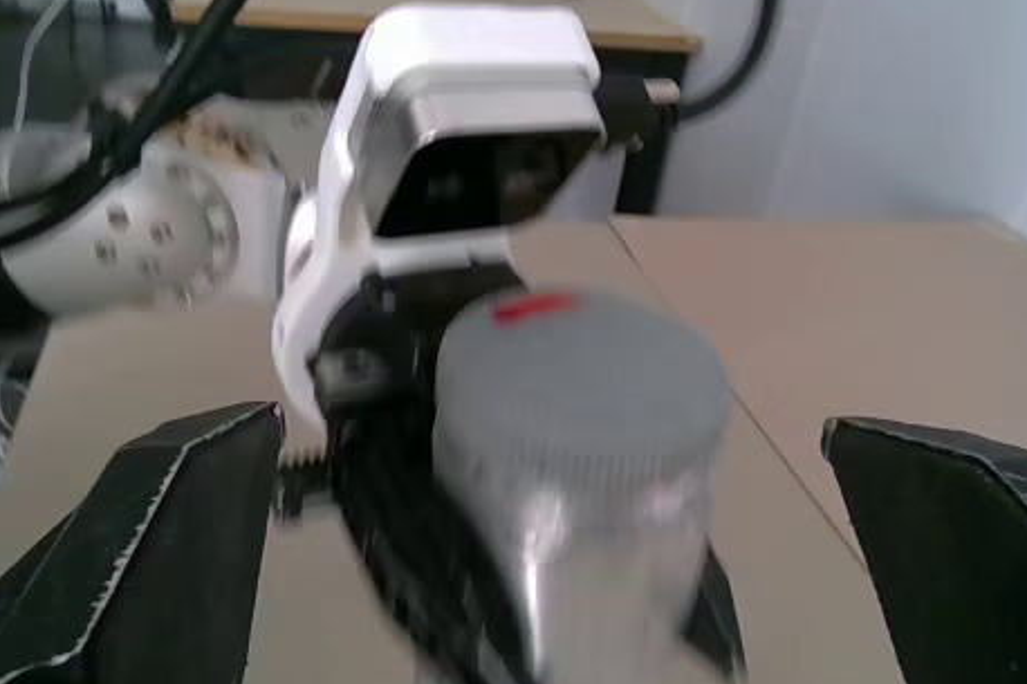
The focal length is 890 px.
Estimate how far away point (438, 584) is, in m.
0.141
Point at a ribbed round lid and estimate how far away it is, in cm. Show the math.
Location: (577, 386)
Edges: (436, 389), (727, 389)
Apparent span = 727 - 436 = 291 px
Physical span: about 4.6 cm
Distance = focal length * physical span / apparent span = 890 * 4.6 / 291 = 14.1 cm
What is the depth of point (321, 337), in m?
0.193
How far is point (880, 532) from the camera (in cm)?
9.3
